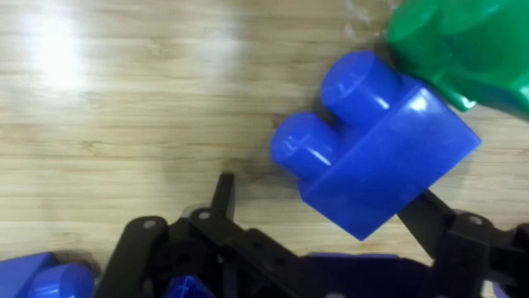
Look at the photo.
Operator: If the two-stud blue block at (366, 162) were in the middle of the frame, which direction, right or left, would the camera turn to put the green block at (458, 39) there instead?
Robot: Right.
Operator: Would a gripper moving from the two-stud blue block at (366, 162) to the green block at (458, 39) need to go rightward in the frame?
Robot: Yes.
Operator: Cropping in from just one edge, from which edge, top or bottom, would the two-stud blue block at (366, 162) survive longer than the green block at (458, 39)?
Robot: Top.
